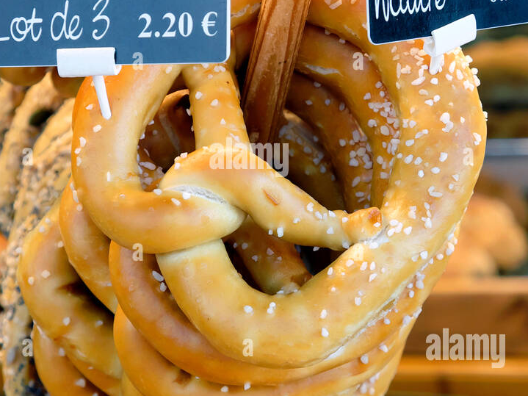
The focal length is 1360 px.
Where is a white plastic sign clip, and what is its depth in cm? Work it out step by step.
Location: (88, 67)
Endpoints: (69, 48), (111, 116)
Size in the image = √((111 - 69)² + (116 - 48)²) = 80 px
Actual size ≈ 3.3 cm
Depth = focal length · actual size / size in the image = 1360 · 3.3 / 80 = 56.1 cm
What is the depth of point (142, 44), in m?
0.56
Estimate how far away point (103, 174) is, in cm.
57.0
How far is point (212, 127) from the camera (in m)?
0.57
